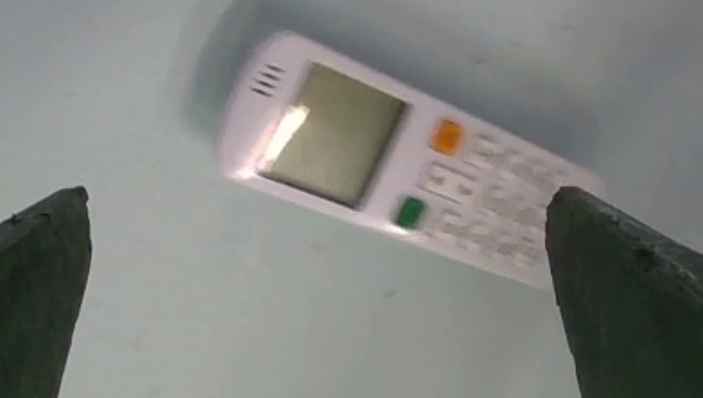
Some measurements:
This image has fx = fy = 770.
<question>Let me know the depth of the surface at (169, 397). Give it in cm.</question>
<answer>25.7 cm</answer>
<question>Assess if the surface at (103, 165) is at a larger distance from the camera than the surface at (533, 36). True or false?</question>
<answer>false</answer>
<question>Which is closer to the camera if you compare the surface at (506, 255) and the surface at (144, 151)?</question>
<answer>the surface at (144, 151)</answer>
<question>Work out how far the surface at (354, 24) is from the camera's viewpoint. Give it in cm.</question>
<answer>23.8 cm</answer>
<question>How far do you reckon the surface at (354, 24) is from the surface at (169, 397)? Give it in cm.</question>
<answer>13.4 cm</answer>
